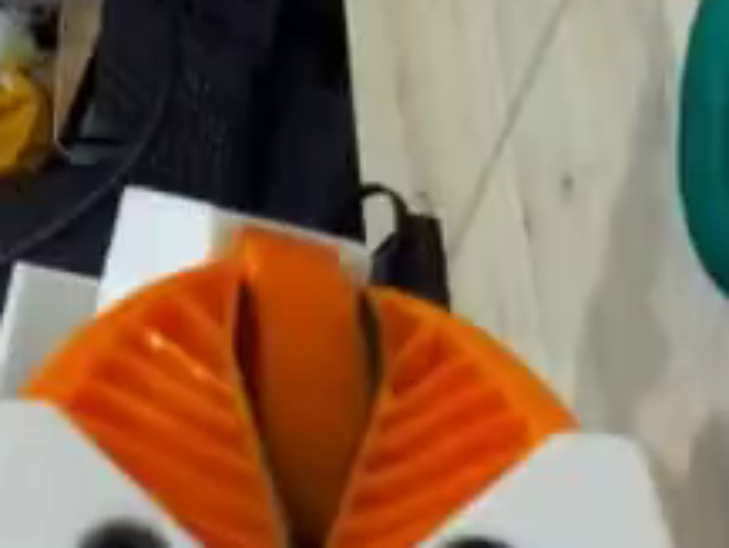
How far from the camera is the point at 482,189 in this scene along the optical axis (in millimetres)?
456

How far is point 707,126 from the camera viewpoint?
0.975 ft

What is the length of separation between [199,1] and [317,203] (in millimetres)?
192

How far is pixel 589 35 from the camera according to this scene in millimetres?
398

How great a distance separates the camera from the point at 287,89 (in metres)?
0.70

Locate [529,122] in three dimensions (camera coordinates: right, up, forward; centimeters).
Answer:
(5.6, 5.3, 42.9)

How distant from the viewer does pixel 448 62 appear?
0.49 metres

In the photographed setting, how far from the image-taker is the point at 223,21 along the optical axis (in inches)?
28.88

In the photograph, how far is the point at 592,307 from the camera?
386mm

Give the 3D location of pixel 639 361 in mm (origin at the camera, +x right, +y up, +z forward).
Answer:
(79, -25, 363)

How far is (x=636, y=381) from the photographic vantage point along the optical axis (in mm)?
364

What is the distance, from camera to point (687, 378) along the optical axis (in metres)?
0.34

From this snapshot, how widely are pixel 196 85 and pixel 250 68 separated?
0.09m

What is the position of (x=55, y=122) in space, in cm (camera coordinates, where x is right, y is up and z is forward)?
(-41.3, 20.2, 160.6)
